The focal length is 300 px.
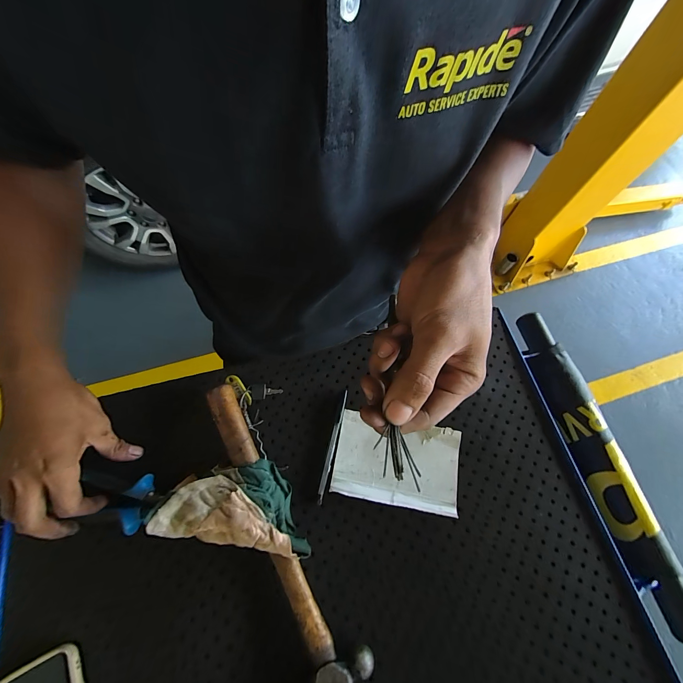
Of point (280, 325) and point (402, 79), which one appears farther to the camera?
point (280, 325)

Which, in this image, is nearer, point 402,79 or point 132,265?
point 402,79

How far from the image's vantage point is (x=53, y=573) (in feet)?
1.07

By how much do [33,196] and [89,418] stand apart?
0.750 feet

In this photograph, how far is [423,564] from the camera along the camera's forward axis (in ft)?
1.08

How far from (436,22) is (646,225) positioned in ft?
8.88

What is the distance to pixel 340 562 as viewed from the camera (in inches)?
13.21

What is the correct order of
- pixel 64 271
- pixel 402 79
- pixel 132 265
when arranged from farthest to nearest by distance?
pixel 132 265, pixel 64 271, pixel 402 79

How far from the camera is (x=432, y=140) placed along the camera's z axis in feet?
0.67

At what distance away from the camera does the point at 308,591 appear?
30.7 centimetres

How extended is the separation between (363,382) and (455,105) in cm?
18.9

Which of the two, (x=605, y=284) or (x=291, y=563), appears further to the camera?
(x=605, y=284)

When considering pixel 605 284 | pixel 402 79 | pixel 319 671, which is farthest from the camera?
pixel 605 284

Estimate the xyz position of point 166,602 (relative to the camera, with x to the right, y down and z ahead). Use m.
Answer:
(-0.189, 0.281, 0.318)

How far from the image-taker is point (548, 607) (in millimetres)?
314

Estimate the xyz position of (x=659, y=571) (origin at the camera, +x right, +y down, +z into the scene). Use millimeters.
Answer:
(398, 288, 370)

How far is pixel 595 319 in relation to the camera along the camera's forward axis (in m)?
1.58

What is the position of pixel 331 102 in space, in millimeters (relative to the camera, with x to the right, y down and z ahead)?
(-5, -124, 153)

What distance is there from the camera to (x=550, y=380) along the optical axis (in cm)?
44.9

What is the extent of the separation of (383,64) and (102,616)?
54.5 centimetres

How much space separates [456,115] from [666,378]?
77.56 inches

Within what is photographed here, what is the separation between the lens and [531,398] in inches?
15.70

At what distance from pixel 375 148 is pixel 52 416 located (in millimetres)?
382
